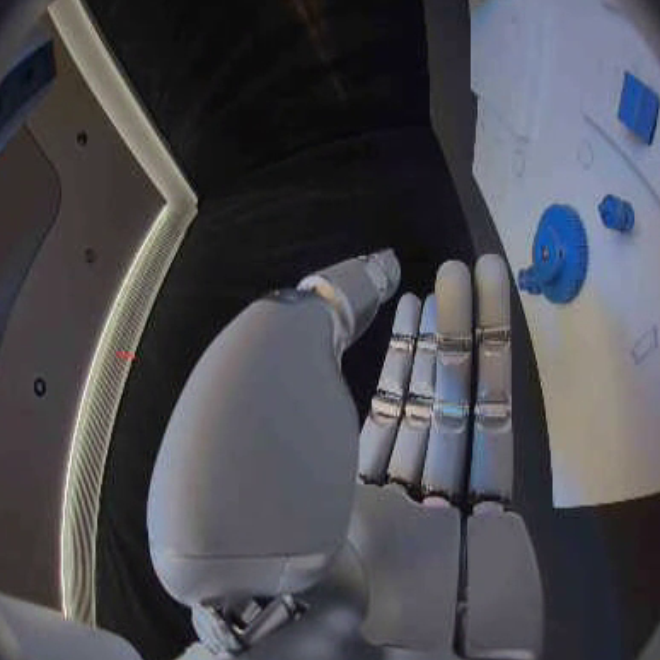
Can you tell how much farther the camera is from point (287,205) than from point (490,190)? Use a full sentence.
The distance from the camera to point (287,205) exceeds that to point (490,190) by 0.91 m.
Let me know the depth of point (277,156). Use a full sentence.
Point (277,156) is at a depth of 1.34 m.
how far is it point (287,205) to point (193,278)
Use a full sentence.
Measured point to point, point (287,205) and point (193,278) are 0.71 m apart.
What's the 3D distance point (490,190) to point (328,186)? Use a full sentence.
The estimated distance from point (328,186) to point (490,190) is 0.97 m.
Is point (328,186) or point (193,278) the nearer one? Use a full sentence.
Point (328,186) and point (193,278) differ in depth, and the closer of them is point (328,186).
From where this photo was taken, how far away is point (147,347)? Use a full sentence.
In this image, the depth of point (147,347) is roughly 1.33 m.
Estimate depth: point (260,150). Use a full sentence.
From the lens, point (260,150) is about 1.31 m away.
